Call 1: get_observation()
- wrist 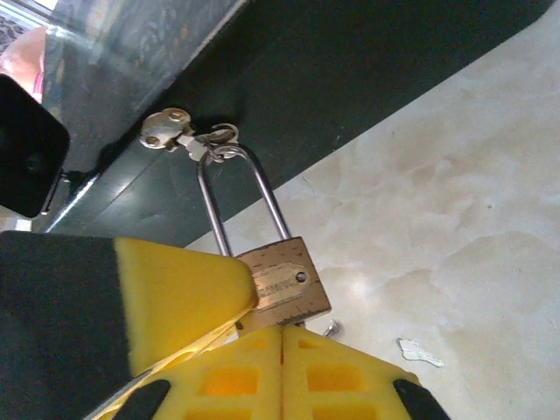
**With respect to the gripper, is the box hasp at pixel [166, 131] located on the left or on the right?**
left

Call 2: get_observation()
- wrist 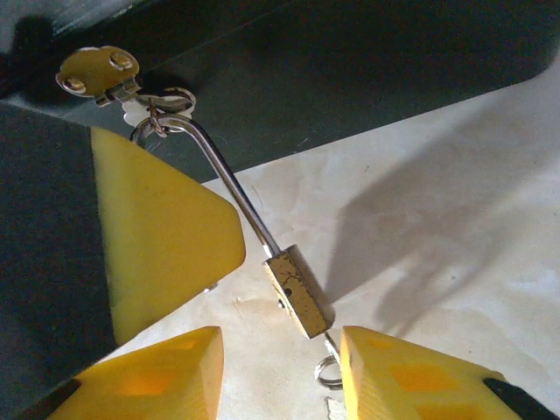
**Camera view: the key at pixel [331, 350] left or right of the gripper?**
right

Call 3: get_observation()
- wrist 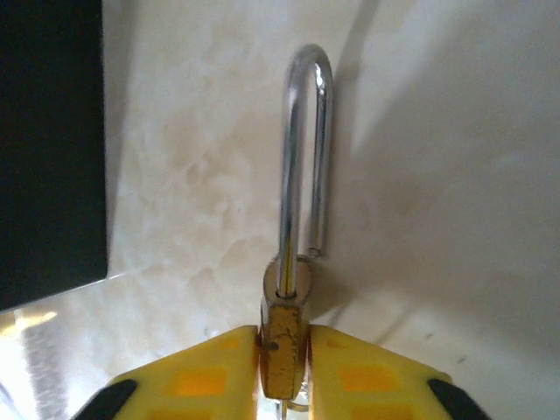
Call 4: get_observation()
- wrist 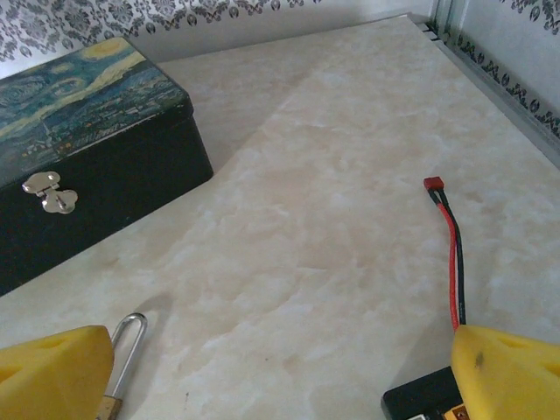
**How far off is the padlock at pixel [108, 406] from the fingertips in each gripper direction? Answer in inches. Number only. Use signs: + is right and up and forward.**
-4, -5, 3

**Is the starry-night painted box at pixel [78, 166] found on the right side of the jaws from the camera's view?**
Nope

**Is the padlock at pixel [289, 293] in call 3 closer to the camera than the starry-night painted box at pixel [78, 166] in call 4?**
Yep

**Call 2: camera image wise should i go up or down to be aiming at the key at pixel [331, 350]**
down

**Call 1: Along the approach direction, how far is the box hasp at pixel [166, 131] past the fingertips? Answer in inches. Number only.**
2

